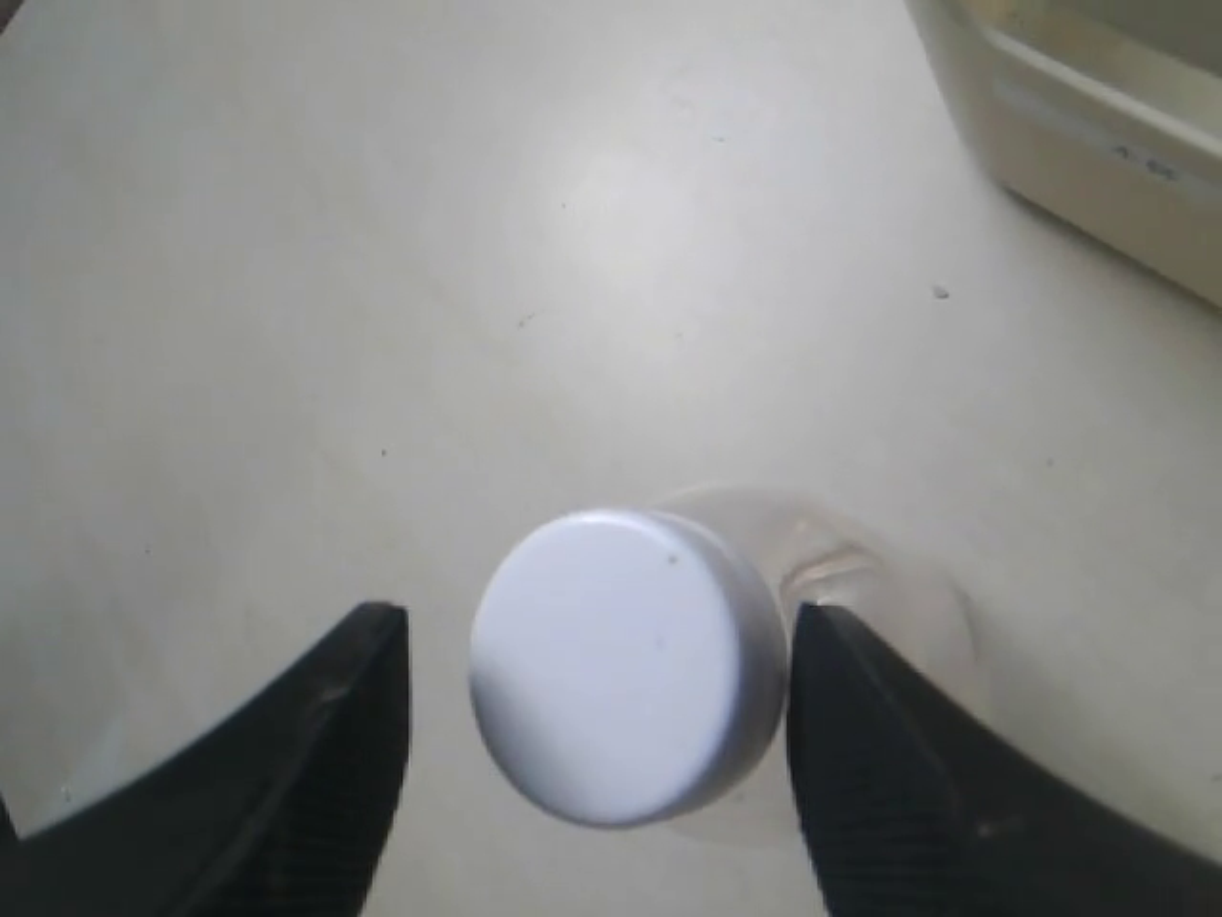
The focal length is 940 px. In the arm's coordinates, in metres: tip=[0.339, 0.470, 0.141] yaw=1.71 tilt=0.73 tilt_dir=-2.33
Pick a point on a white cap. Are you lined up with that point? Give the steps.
White cap: pixel (623, 658)
Going straight down, the gripper lands at: (603, 669)
Error right in the picture ≈ 0.007 m
Error up in the picture ≈ 0.002 m
Picture right, in the arm's axes = (cos(yaw), sin(yaw)) = (cos(1.71), sin(1.71)) = (-0.139, 0.990)
Picture up, in the arm's axes = (-sin(yaw), cos(yaw)) = (-0.990, -0.139)
Move = error right · picture right + error up · picture up = 0.007 · (-0.139, 0.990) + 0.002 · (-0.990, -0.139) = (-0.003, 0.007) m
New position = tip + move = (0.339, 0.470) + (-0.003, 0.007) = (0.336, 0.477) m
Length of the move = √((-0.003)² + 0.007²) = 0.008 m
Lined up (within 0.02 m)? 0.008 < 0.02, so yes
